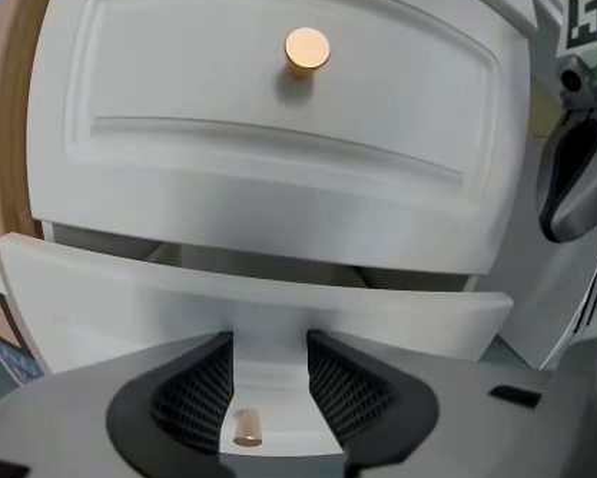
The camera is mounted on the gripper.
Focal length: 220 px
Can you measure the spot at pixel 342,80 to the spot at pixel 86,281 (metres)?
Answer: 0.20 metres
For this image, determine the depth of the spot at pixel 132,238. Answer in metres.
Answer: 0.11 metres
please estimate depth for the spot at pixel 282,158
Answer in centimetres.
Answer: 11 centimetres
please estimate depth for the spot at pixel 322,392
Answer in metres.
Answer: 0.10 metres
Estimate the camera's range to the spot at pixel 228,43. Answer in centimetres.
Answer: 8 centimetres
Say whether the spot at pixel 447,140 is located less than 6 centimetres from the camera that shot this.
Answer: no
